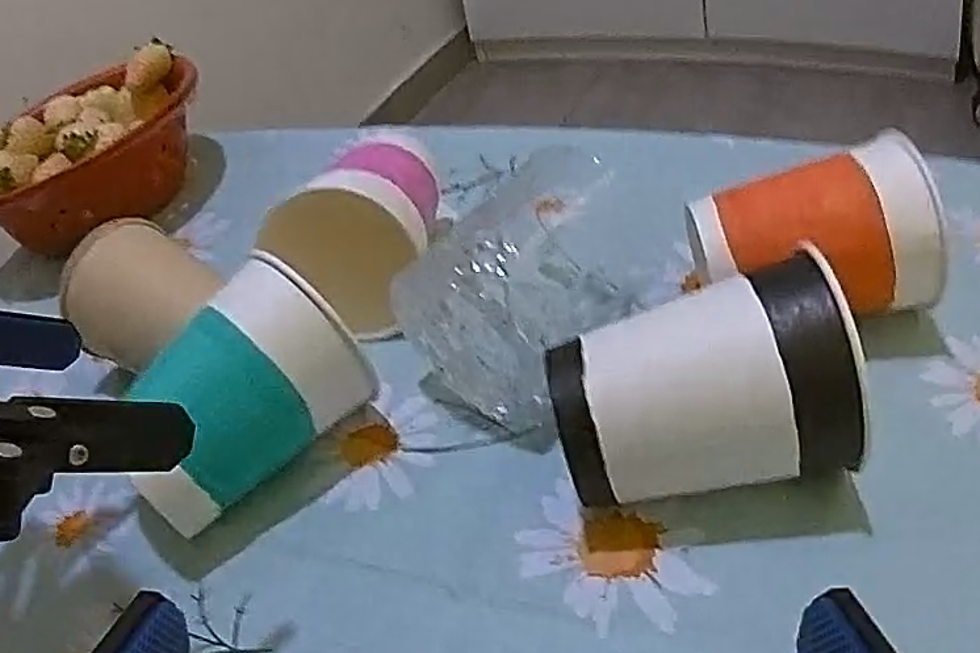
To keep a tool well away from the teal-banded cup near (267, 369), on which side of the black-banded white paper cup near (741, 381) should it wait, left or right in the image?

right

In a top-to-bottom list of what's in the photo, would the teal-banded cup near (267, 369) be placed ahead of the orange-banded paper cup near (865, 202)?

no

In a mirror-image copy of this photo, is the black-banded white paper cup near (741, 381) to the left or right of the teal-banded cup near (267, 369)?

left

